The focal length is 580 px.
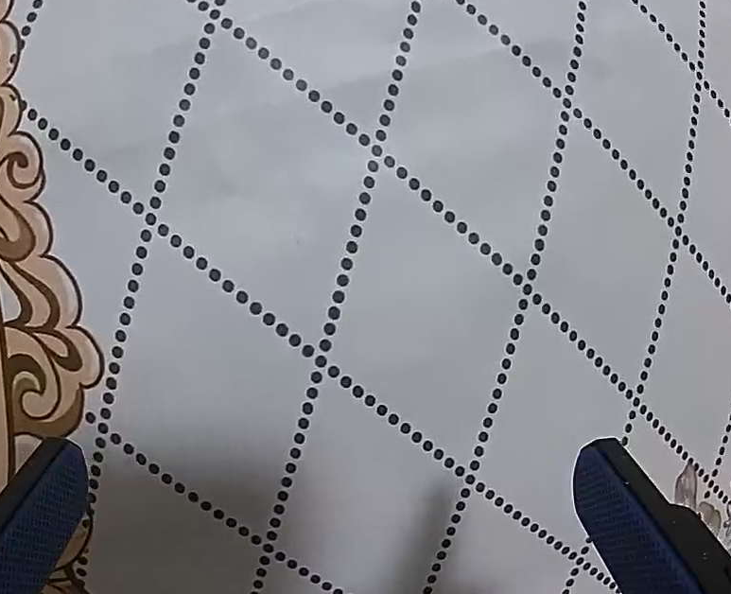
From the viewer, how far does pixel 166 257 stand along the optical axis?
15.6 cm

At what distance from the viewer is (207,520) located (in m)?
0.17

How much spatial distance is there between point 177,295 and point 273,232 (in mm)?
33

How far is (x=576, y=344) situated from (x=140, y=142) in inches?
5.87

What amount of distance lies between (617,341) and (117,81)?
18.0 centimetres

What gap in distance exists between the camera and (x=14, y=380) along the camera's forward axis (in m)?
0.15

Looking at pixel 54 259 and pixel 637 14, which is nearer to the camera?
pixel 54 259

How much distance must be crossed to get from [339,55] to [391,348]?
0.288 feet

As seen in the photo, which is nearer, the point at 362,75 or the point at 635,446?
the point at 362,75

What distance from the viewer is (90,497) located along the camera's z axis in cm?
15.7

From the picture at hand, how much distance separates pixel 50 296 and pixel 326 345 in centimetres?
8.2

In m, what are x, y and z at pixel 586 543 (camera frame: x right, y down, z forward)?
(0.083, 0.092, 0.192)

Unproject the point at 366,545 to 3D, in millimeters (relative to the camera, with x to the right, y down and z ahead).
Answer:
(1, 80, 175)

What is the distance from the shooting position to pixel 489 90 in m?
0.17

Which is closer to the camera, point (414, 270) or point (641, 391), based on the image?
point (414, 270)

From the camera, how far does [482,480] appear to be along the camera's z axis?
0.18 meters

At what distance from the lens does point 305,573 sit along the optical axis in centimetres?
17.2

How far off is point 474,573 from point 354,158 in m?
0.14

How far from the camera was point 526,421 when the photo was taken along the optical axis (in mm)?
182

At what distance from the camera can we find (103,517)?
0.519 feet

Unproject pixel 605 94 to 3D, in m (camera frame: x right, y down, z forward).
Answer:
(0.083, -0.068, 0.179)
